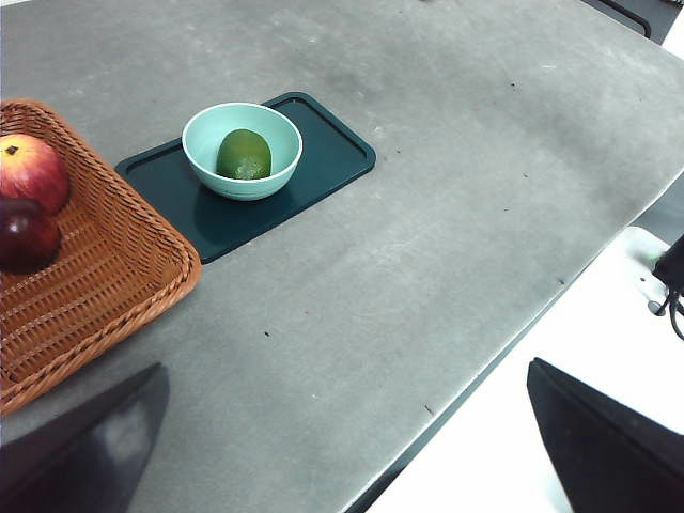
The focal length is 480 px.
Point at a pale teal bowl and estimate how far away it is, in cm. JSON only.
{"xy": [204, 134], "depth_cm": 52.4}
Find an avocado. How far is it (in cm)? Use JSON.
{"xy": [244, 153], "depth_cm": 51.0}
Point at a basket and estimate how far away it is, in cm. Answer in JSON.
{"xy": [107, 278], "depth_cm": 44.2}
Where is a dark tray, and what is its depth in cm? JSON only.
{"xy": [331, 155], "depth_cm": 59.1}
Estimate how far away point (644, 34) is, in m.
0.967
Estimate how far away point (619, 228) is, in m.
0.590
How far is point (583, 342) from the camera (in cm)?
48.6
